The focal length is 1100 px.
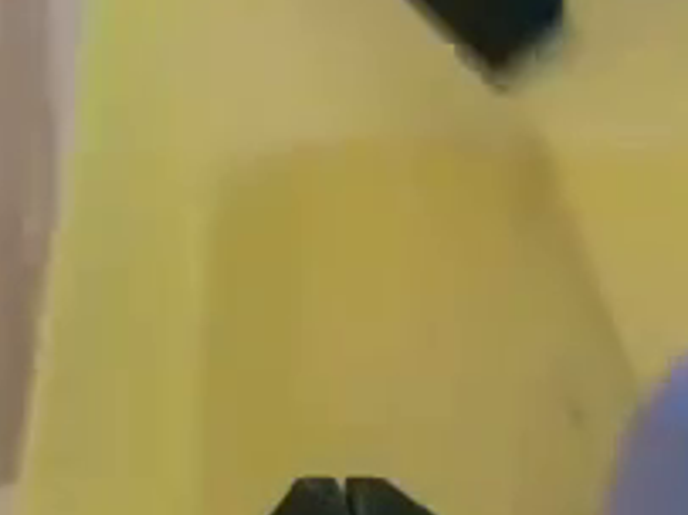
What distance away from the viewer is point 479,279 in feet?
0.738

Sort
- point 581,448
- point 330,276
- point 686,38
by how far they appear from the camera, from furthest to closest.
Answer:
point 686,38, point 330,276, point 581,448

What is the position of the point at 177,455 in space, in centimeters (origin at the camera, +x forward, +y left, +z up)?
(20.7, 3.2, -3.8)

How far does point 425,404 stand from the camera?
0.692 ft

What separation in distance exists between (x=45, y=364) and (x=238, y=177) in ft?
0.193

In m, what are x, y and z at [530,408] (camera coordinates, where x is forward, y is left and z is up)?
(0.210, -0.034, -0.029)

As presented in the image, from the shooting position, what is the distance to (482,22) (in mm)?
93

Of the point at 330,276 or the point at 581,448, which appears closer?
the point at 581,448

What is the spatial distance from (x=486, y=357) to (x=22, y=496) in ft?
0.305

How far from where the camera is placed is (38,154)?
24.9cm

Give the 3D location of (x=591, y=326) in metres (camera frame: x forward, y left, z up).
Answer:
(0.218, -0.047, -0.014)

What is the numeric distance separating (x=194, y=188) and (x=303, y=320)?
0.042 metres

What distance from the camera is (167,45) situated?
0.858 feet

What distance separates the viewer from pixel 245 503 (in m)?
0.201

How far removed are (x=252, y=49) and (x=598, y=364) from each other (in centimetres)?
10.8

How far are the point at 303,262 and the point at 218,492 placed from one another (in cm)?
5.2

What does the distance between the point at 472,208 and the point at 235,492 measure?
0.078m

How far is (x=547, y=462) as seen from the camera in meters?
0.204

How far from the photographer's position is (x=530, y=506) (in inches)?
7.85

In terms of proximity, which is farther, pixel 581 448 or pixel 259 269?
pixel 259 269

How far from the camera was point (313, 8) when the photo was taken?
0.266m

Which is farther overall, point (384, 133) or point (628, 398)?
point (384, 133)

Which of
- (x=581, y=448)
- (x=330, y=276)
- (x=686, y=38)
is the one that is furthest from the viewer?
(x=686, y=38)
